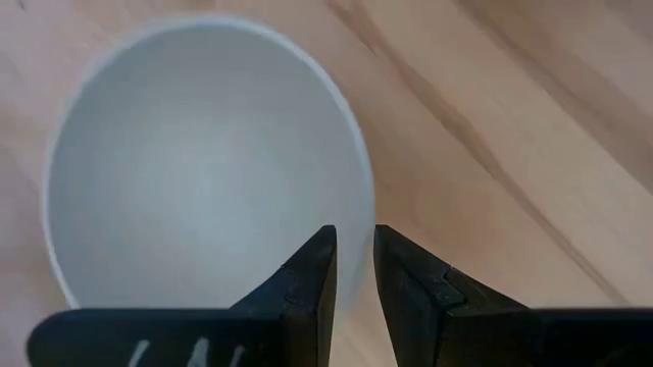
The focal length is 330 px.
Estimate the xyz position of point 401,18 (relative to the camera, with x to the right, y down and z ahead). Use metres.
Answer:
(0.039, -0.089, 0.175)

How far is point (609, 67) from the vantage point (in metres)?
0.16

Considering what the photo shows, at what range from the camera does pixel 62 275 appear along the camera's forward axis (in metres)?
0.15

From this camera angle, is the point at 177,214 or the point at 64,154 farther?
the point at 177,214

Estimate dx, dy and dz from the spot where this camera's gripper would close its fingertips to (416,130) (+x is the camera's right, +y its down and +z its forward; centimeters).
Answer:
(3.6, -4.9, 6.5)

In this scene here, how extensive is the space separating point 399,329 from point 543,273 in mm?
122

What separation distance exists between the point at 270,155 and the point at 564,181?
150 mm

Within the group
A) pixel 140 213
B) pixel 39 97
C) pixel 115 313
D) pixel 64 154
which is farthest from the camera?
pixel 39 97

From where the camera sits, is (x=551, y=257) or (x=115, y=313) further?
(x=551, y=257)

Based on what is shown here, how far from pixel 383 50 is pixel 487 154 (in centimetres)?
7.7

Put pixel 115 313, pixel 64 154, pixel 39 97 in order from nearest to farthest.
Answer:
pixel 115 313 → pixel 64 154 → pixel 39 97

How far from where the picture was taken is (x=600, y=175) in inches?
6.20

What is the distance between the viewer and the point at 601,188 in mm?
158

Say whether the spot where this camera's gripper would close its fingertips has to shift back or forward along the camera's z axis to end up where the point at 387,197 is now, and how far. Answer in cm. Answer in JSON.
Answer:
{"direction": "forward", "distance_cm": 6.9}

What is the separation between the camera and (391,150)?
17.7 centimetres

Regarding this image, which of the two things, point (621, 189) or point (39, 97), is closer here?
point (621, 189)

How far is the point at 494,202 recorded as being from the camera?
168 mm

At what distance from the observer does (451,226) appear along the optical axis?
0.565 ft

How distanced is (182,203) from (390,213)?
0.382 ft

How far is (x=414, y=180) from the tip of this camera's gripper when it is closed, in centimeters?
7.8

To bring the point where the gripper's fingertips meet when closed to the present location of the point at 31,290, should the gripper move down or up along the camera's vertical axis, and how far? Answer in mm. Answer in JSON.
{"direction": "down", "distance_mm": 54}

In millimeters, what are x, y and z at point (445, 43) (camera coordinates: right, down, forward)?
(60, -75, 171)

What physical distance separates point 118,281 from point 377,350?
13.8 cm

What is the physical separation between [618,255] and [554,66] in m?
0.10

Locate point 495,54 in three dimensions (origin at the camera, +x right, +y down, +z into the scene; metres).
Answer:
(0.084, -0.067, 0.166)

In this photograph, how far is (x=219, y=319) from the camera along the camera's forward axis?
3.4 cm

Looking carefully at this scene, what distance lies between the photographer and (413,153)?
0.574 feet
